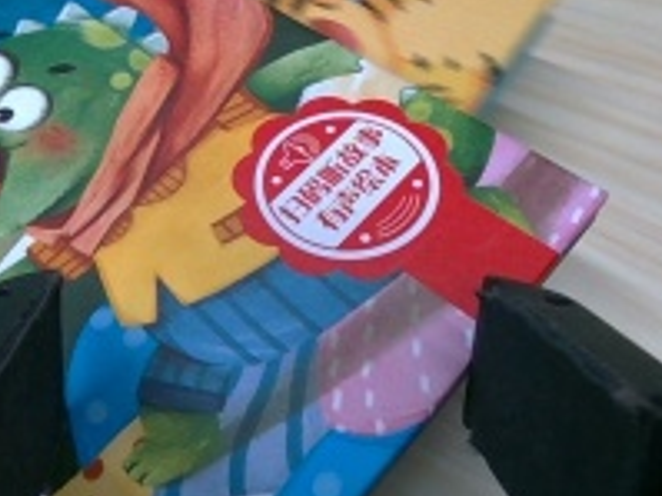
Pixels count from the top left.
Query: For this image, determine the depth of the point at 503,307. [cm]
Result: Somewhere near 9.0cm.
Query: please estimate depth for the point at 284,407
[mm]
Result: Depth: 94mm.
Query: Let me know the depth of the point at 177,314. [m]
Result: Somewhere near 0.100m.
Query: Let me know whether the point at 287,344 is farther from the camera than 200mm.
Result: no
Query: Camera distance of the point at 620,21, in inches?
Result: Roughly 7.8in from the viewpoint.
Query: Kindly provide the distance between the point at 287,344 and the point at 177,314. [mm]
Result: It comes to 16mm.
